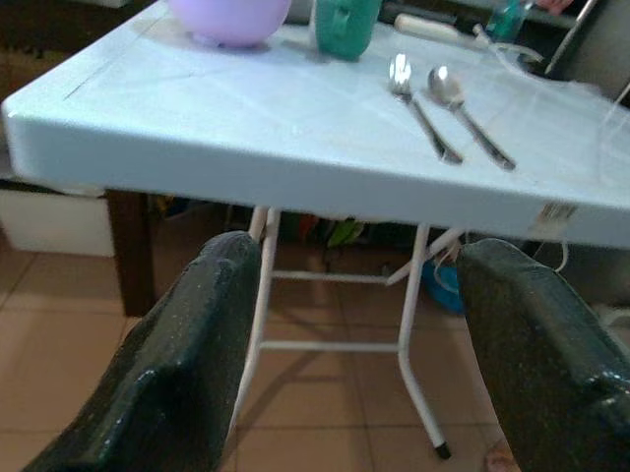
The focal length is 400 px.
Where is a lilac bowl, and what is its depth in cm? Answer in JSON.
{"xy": [237, 24], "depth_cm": 39.8}
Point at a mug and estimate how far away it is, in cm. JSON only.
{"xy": [345, 22], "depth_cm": 43.9}
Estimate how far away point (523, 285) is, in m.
0.072
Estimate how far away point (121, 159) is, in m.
0.243
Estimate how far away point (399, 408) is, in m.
0.933
